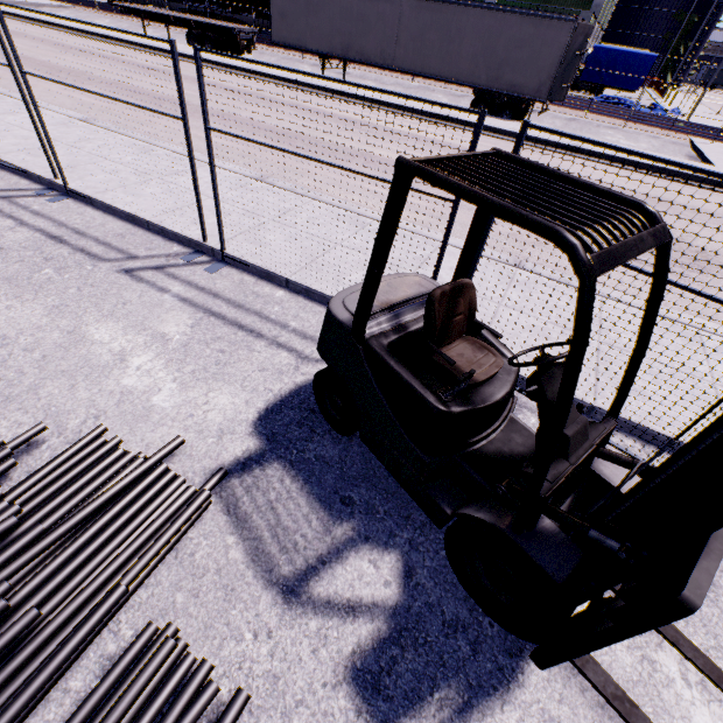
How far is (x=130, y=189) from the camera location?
6.14 m

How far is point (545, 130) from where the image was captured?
270 centimetres

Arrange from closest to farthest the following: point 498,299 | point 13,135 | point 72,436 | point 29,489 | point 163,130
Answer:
point 29,489, point 72,436, point 498,299, point 13,135, point 163,130

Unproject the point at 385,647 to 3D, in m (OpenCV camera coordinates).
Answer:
(0.14, 1.70, 2.19)

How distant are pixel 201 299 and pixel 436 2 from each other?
1984cm

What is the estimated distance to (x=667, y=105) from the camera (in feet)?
112

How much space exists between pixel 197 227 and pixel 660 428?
6178 mm

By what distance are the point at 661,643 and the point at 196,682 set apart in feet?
9.26

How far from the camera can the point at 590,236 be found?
1.50 metres

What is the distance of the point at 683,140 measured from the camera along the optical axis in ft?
64.2

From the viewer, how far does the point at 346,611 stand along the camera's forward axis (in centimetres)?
230

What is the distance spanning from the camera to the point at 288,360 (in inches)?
153

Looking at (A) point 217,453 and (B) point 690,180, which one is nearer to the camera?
(A) point 217,453

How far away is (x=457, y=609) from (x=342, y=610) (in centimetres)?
75

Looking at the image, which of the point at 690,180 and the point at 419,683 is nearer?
the point at 419,683

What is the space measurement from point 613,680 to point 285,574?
6.65 ft

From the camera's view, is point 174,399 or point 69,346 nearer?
point 174,399

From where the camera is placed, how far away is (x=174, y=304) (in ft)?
14.1

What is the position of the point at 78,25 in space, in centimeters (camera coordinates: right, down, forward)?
(-1701, -2021, 2253)

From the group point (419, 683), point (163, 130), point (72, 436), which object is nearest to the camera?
point (419, 683)

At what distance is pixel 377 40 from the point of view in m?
18.3

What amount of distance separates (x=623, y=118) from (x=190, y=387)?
27.6 m

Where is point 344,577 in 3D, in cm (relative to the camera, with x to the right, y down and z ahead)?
(-11, 143, 244)
